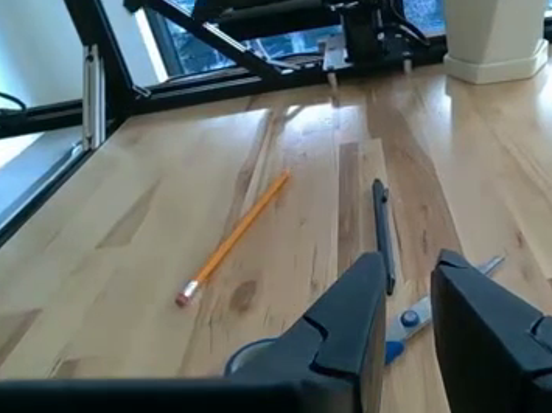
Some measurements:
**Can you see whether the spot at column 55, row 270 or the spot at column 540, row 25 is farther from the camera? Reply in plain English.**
Of the spot at column 55, row 270 and the spot at column 540, row 25, the one with the larger depth is the spot at column 540, row 25.

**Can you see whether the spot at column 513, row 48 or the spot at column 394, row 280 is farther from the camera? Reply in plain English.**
Of the spot at column 513, row 48 and the spot at column 394, row 280, the one with the larger depth is the spot at column 513, row 48.

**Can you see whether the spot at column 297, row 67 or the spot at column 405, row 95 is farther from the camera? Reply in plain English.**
Of the spot at column 297, row 67 and the spot at column 405, row 95, the one with the larger depth is the spot at column 297, row 67.

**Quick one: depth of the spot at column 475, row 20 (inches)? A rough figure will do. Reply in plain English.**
Looking through the camera, the spot at column 475, row 20 is about 22 in away.

